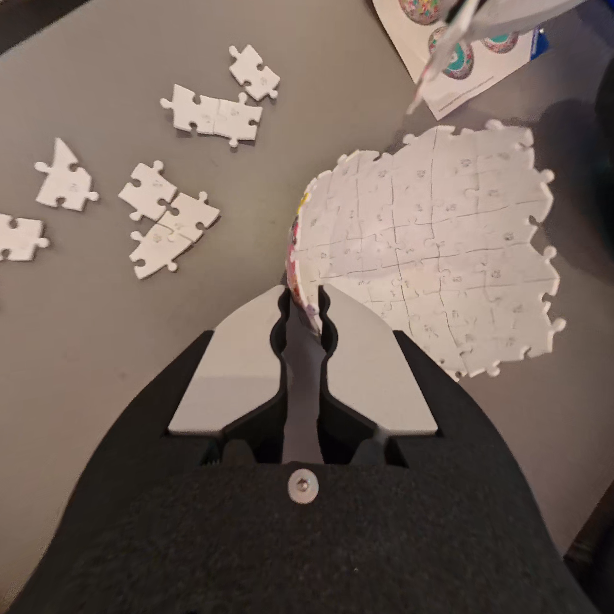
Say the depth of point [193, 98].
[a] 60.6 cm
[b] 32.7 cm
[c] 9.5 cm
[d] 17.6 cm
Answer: [d] 17.6 cm
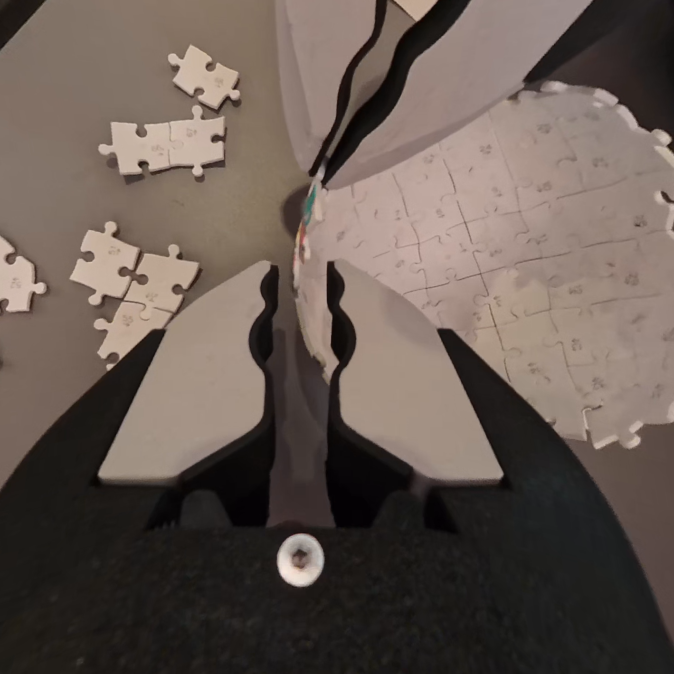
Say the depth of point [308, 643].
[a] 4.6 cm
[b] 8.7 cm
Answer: [a] 4.6 cm
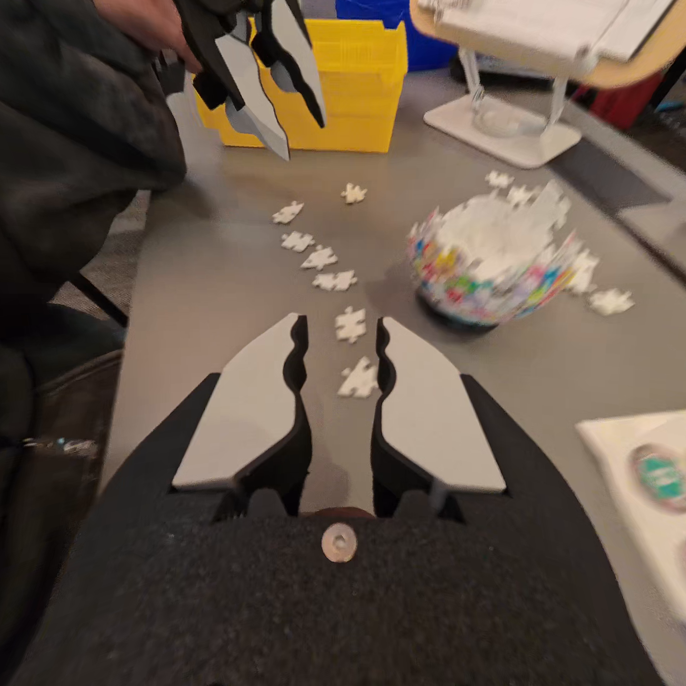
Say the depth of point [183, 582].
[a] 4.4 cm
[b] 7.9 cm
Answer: [a] 4.4 cm
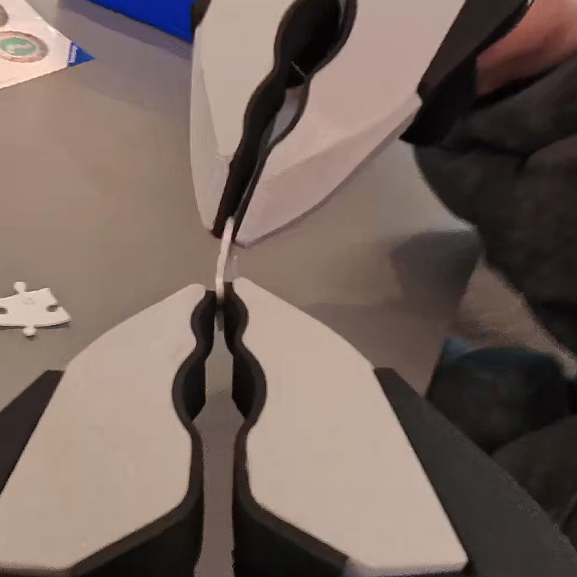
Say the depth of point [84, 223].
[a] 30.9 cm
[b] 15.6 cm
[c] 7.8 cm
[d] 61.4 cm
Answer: [a] 30.9 cm
